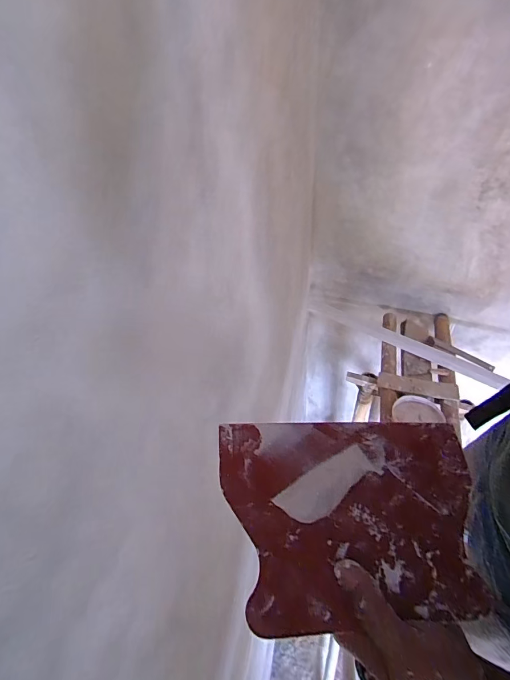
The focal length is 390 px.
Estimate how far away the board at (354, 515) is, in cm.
30.4
